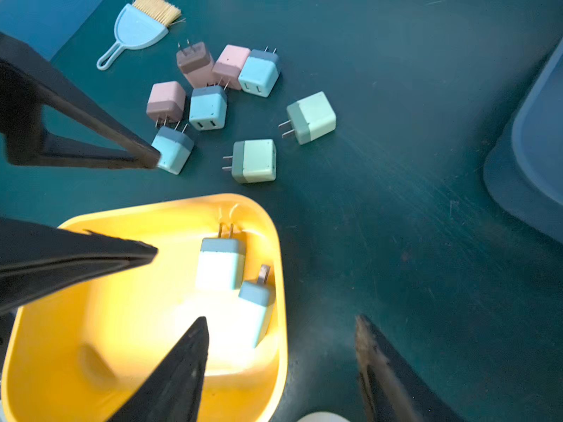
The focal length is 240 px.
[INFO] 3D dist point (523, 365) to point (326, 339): 6.0 inches
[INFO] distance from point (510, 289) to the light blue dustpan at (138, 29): 23.5 inches
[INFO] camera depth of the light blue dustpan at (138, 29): 15.4 inches
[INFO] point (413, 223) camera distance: 9.4 inches
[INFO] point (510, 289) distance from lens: 8.3 inches
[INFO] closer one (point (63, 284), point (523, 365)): point (63, 284)
